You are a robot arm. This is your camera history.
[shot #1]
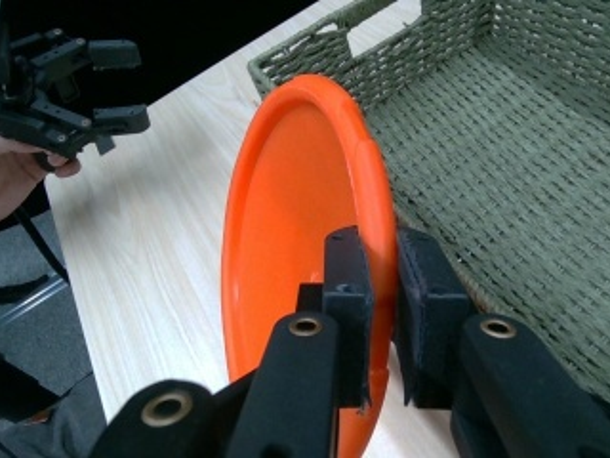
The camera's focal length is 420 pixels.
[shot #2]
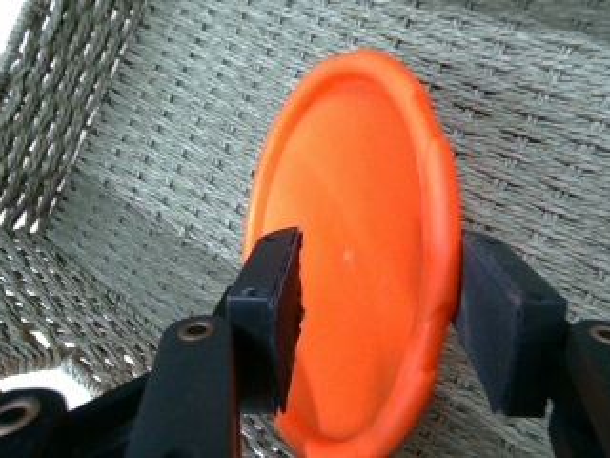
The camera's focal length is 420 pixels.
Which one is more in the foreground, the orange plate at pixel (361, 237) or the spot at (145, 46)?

The orange plate at pixel (361, 237).

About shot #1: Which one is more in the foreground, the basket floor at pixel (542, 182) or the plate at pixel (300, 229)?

The plate.

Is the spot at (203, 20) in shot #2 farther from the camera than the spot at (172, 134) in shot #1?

No.

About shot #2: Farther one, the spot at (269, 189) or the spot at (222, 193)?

The spot at (222, 193).

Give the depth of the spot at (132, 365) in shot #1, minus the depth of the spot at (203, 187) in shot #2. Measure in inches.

4.4 inches.

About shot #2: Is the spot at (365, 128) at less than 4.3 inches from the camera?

No.

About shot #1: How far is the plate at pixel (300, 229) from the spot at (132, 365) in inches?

9.7 inches.

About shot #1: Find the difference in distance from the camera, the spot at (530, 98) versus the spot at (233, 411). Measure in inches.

12.0 inches.

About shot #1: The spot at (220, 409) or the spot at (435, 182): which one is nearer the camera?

The spot at (220, 409).

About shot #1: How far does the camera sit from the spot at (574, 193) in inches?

12.3 inches.

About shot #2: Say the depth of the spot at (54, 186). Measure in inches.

11.7 inches.

